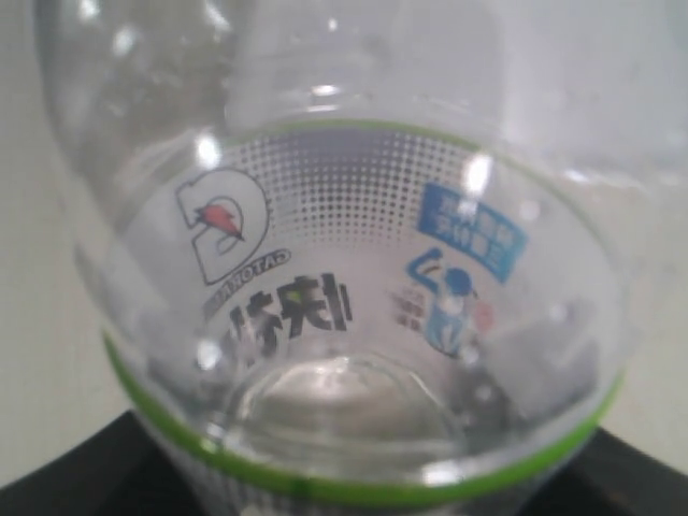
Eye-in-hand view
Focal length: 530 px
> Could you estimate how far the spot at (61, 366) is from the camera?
8.3in.
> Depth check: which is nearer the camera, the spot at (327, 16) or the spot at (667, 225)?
The spot at (667, 225).
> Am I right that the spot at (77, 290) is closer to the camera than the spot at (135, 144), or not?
Yes.
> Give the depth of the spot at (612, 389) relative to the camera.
8.3in.
